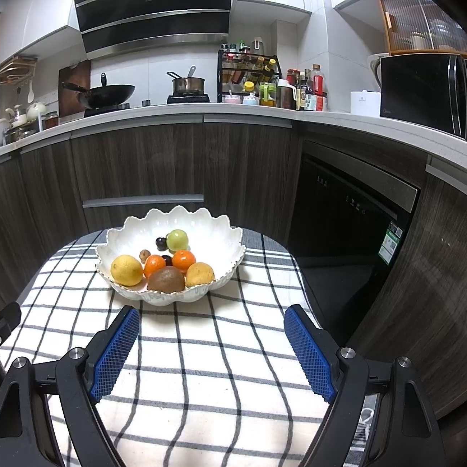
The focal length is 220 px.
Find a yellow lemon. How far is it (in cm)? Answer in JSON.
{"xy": [126, 269], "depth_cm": 35.2}
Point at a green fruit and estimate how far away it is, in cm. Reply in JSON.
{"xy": [177, 240], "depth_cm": 45.7}
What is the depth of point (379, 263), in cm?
39.5
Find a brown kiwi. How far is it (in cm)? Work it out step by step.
Location: (166, 279)
Endpoints: (147, 280), (184, 280)
Span in the image = 184 - 147 = 37 px
Real span ≈ 6.1 cm
Depth = focal length × real span / span in the image = 220 × 6.1 / 37 = 36.3 cm
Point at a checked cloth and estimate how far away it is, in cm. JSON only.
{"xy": [208, 345], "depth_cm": 29.8}
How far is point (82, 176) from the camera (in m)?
0.85
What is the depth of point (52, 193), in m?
0.88
